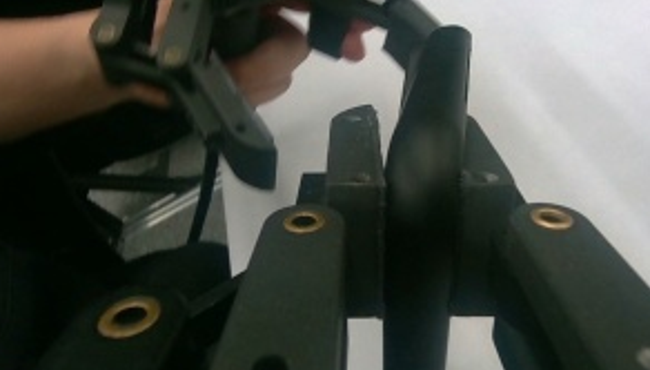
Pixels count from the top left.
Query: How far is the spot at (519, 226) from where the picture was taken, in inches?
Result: The spot at (519, 226) sits about 2.8 inches away.
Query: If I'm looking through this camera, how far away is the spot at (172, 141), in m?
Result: Roughly 1.496 meters from the viewpoint.
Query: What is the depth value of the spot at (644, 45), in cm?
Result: Close to 27.5 centimeters.
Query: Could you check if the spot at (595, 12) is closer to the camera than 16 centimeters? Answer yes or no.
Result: no
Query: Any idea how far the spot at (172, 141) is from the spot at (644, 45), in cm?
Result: ~138.5 centimeters
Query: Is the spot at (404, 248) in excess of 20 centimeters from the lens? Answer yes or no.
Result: no
